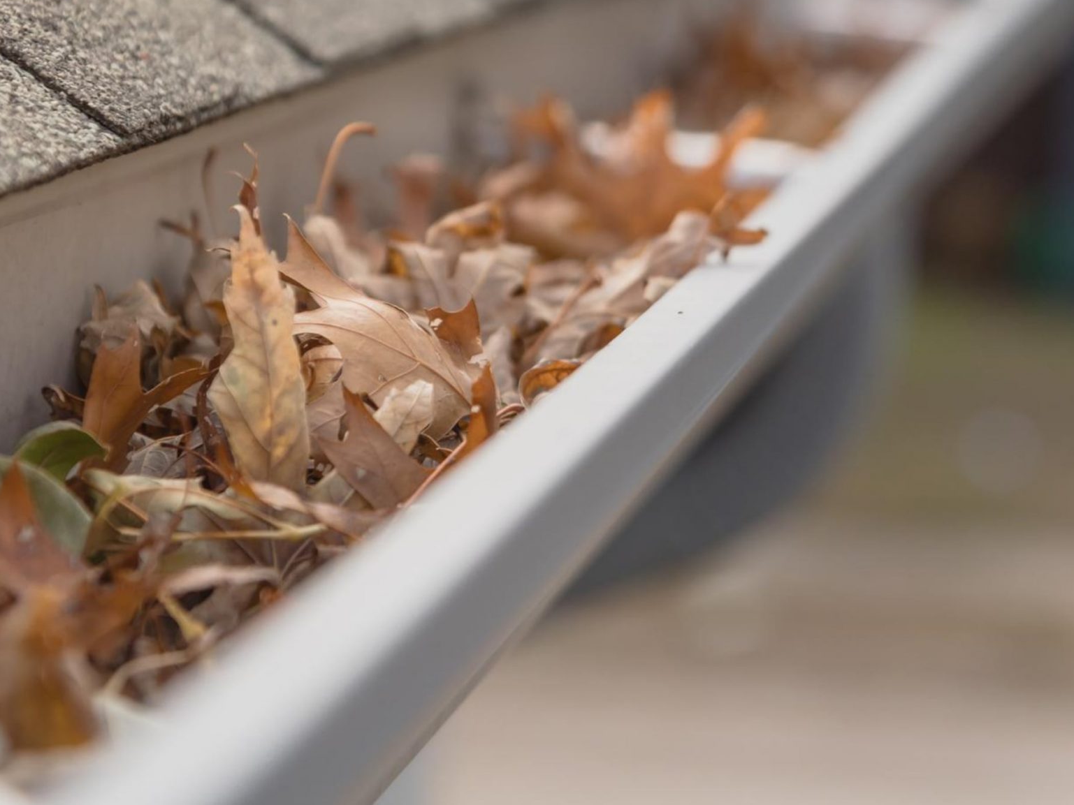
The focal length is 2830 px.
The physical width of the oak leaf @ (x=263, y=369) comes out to 25 millimetres.
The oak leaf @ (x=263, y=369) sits 826 millimetres from the camera.
